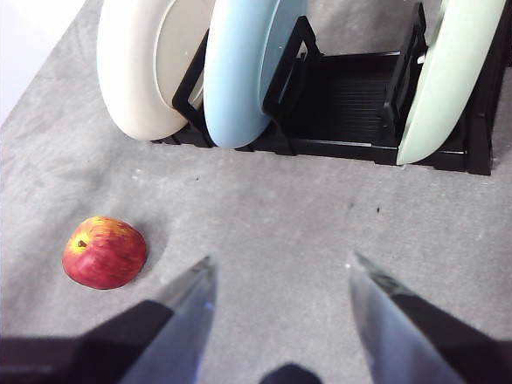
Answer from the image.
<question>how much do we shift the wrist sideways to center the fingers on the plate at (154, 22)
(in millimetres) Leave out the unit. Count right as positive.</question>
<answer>-120</answer>
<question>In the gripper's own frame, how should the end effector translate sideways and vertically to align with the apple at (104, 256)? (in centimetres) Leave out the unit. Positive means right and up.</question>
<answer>(-17.2, -12.6)</answer>
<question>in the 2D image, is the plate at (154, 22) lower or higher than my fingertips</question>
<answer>higher</answer>
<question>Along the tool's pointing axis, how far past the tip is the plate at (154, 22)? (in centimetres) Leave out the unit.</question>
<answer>28.1</answer>
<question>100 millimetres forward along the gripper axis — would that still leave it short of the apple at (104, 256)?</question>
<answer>yes</answer>
